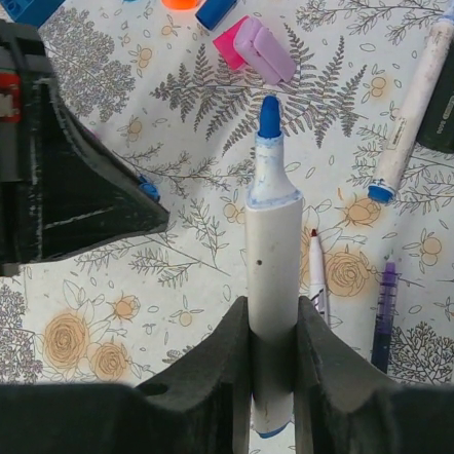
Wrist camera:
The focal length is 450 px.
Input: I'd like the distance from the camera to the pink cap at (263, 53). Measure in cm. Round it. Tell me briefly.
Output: Seen from the camera, the pink cap at (263, 53) lies at a depth of 27 cm.
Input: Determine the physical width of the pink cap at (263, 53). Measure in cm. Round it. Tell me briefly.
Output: The real width of the pink cap at (263, 53) is roughly 2 cm.
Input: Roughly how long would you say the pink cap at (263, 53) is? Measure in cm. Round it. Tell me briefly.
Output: Measured along its longest side, the pink cap at (263, 53) is about 4 cm.
